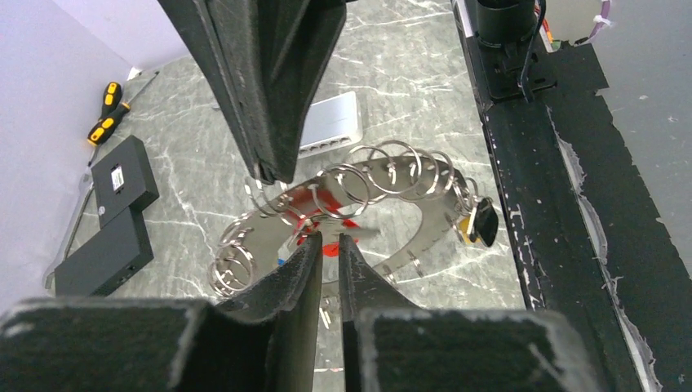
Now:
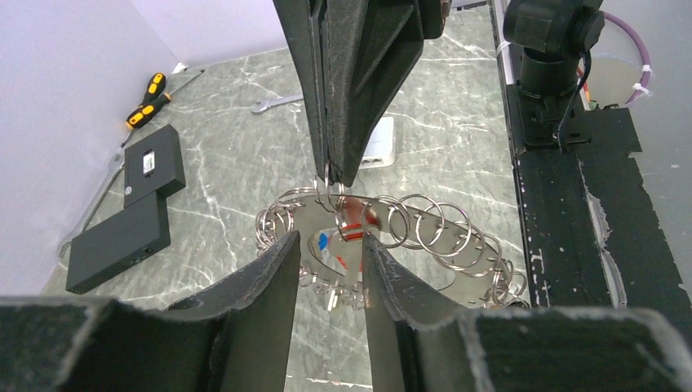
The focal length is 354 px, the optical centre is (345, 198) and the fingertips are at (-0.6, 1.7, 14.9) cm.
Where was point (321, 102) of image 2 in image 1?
[234, 96]
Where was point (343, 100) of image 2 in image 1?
[256, 89]
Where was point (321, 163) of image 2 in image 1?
[252, 164]
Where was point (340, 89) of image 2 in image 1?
[249, 77]
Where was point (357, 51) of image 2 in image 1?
[256, 30]
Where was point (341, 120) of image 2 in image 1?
[260, 112]
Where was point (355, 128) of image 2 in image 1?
[281, 118]
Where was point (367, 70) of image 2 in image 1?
[281, 50]
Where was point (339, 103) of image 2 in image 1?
[252, 94]
